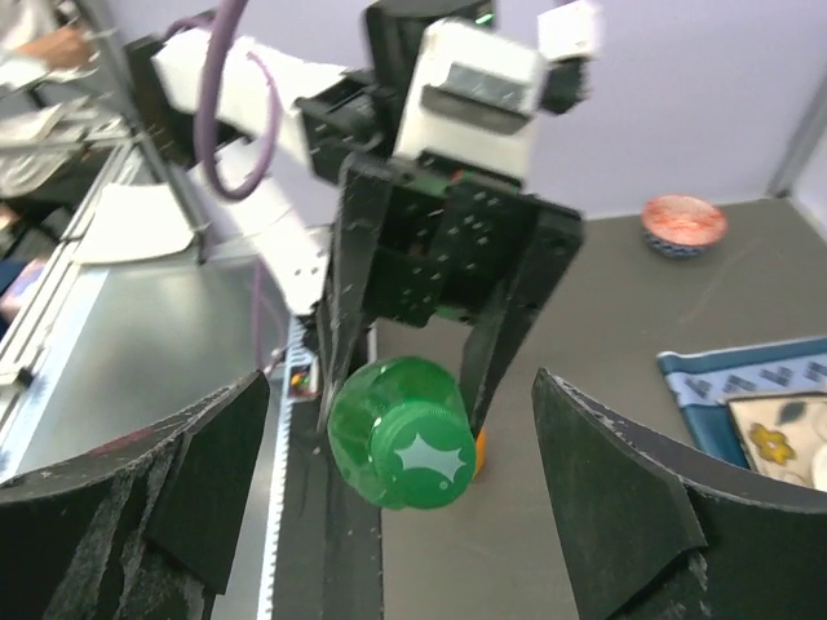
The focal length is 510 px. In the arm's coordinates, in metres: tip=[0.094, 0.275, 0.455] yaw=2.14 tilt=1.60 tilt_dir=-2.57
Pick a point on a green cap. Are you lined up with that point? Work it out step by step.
Green cap: pixel (423, 451)
Where the gripper would land, going straight down: (401, 391)
Gap right in the image ≈ 0.006 m
Gap up in the image ≈ -0.019 m
Image right, in the arm's axes = (cos(yaw), sin(yaw)) = (cos(2.14), sin(2.14)) = (-0.539, 0.842)
Image up, in the arm's axes = (-sin(yaw), cos(yaw)) = (-0.842, -0.539)
Move = gap right × image right + gap up × image up = 0.006 × (-0.539, 0.842) + (-0.019) × (-0.842, -0.539) = (0.013, 0.015) m
Target = tip + move = (0.094, 0.275) + (0.013, 0.015) = (0.107, 0.290) m
Distance to move = √(0.013² + 0.015²) = 0.01985 m
Lined up (within 0.02 m)? 0.01985 < 0.02, so yes
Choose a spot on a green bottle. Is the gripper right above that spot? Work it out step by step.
Green bottle: pixel (401, 435)
Where the gripper would land, going straight down: (401, 391)
Gap right in the image ≈ 0.000 m
Gap up in the image ≈ -0.015 m
Image right, in the arm's axes = (cos(yaw), sin(yaw)) = (cos(2.14), sin(2.14)) = (-0.539, 0.842)
Image up, in the arm's axes = (-sin(yaw), cos(yaw)) = (-0.842, -0.539)
Move = gap right × image right + gap up × image up = 0.000 × (-0.539, 0.842) + (-0.015) × (-0.842, -0.539) = (0.013, 0.008) m
Target = tip + move = (0.094, 0.275) + (0.013, 0.008) = (0.107, 0.283) m
Distance to move = √(0.013² + 0.008²) = 0.015 m
Lined up (within 0.02 m)? 0.015 < 0.02, so yes
